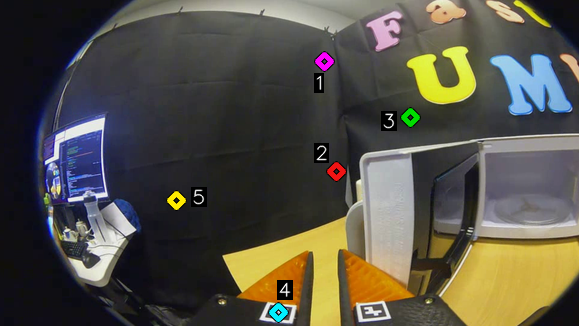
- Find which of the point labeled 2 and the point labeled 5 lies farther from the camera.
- The point labeled 2 is the farther one.
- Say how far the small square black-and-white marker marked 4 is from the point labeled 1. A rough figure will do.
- Roughly 1246 millimetres in a straight line.
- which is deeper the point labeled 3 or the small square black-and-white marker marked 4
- The point labeled 3 is the farther one.
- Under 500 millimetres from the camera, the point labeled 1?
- No
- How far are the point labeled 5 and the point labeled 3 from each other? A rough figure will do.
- roughly 1081 millimetres
